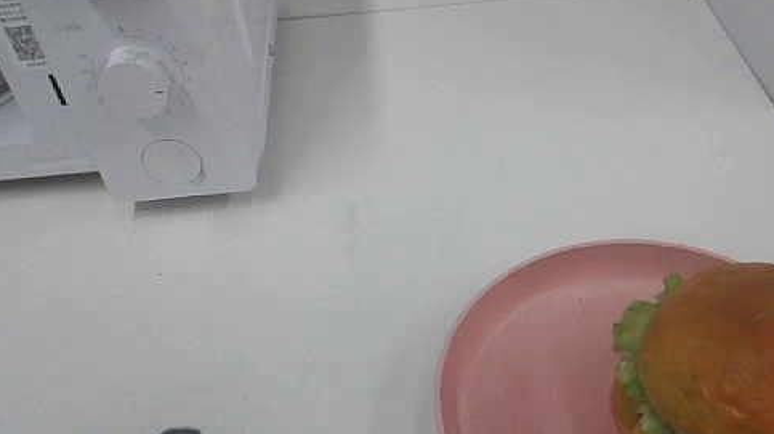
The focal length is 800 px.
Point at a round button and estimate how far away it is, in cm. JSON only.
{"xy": [172, 162], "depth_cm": 49.5}
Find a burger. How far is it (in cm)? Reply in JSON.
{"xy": [753, 359], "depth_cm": 32.0}
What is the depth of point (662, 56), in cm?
61.7
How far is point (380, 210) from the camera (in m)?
0.524
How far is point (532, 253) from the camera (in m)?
0.489
